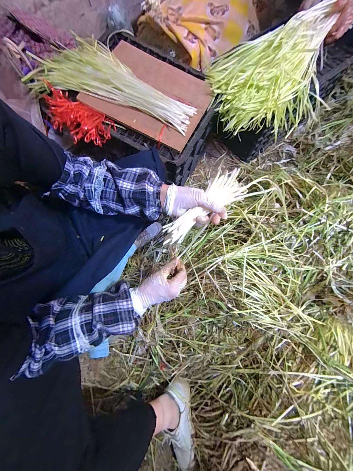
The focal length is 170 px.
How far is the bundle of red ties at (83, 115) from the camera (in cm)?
52.4
